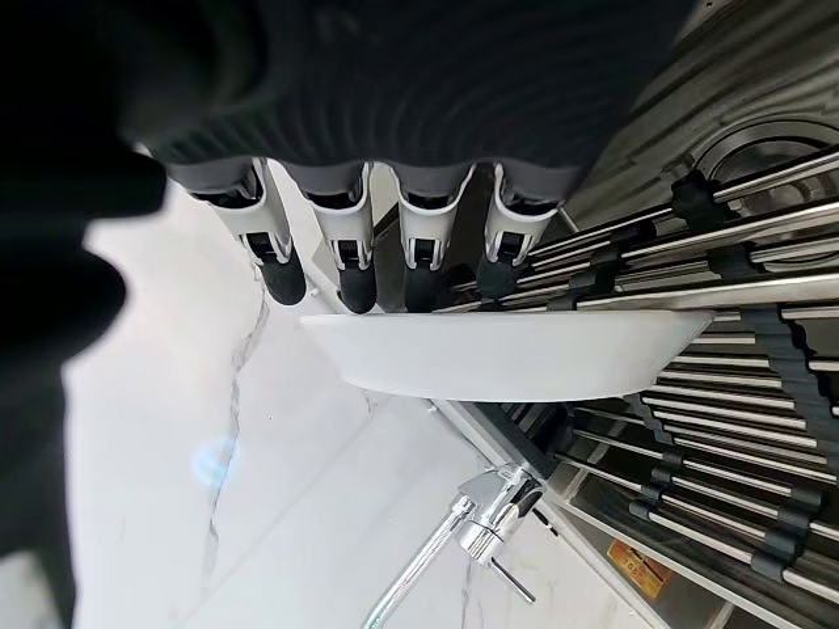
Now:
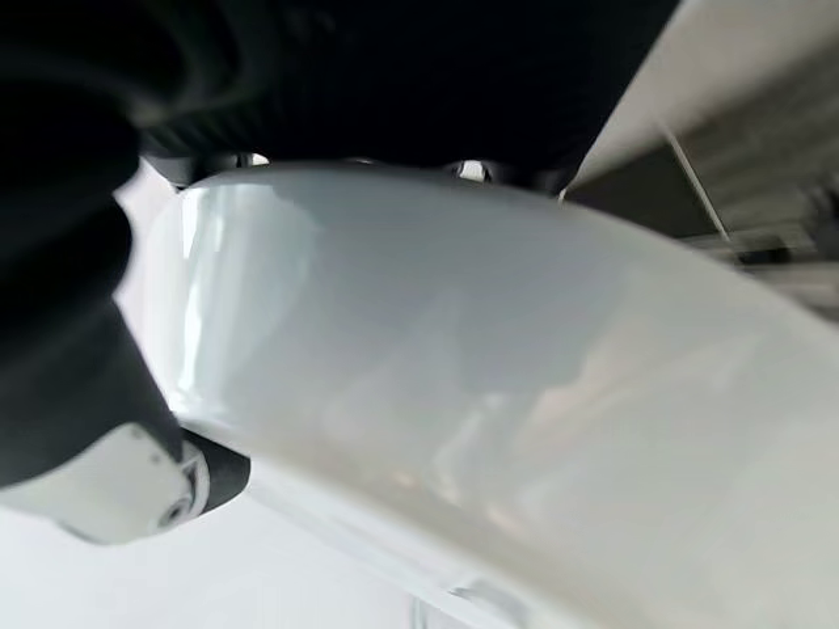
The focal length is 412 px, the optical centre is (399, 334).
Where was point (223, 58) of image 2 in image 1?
on the gripper
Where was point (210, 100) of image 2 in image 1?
on the gripper
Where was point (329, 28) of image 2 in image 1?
on the gripper
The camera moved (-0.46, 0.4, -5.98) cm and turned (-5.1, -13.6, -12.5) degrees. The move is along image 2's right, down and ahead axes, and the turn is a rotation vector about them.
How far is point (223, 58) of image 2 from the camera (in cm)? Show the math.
In image 1: it moves with the camera, so can't triangulate
Depth by eye: about 5.4 cm
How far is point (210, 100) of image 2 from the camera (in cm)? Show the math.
In image 1: it moves with the camera, so can't triangulate
Depth by eye: about 6.1 cm
